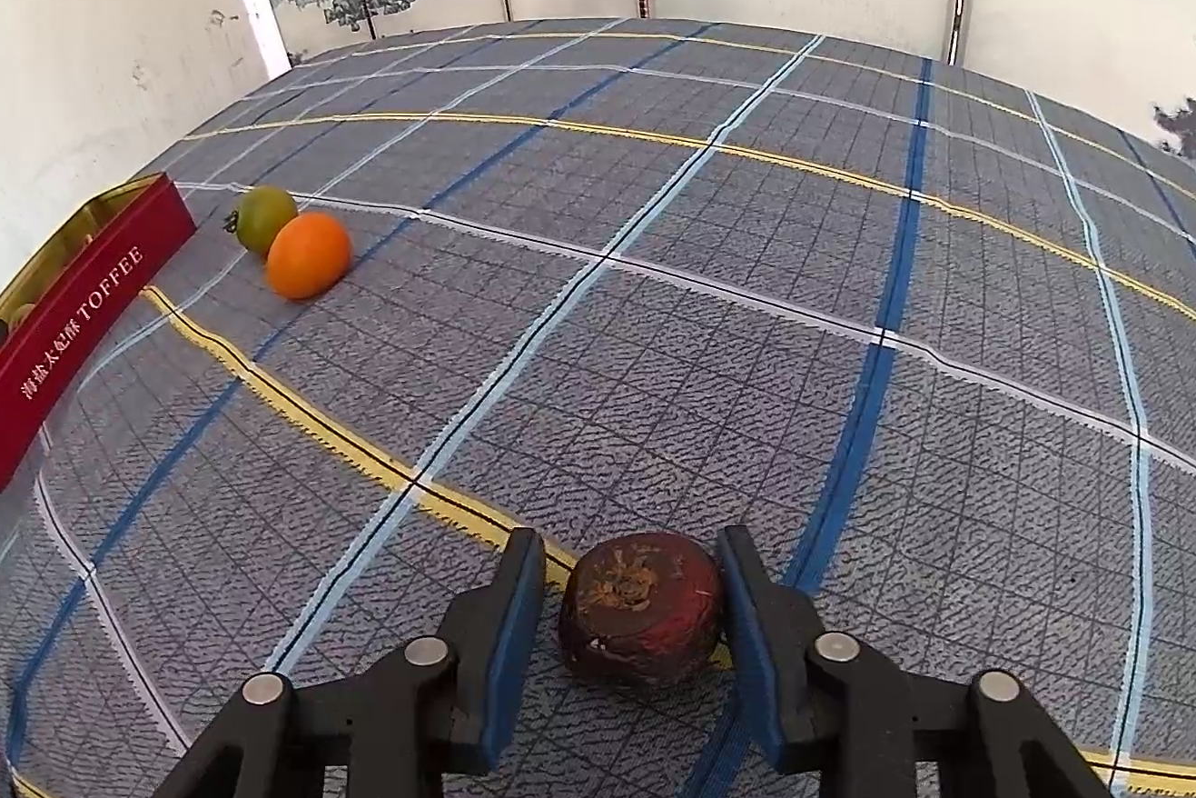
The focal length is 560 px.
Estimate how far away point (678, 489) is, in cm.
14.2
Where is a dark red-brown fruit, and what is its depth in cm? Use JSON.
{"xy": [642, 608], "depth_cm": 9.5}
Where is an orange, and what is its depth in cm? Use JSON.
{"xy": [309, 256], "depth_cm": 19.9}
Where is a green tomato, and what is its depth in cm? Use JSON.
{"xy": [265, 217], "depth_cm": 22.8}
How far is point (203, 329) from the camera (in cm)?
21.1
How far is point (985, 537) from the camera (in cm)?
12.3
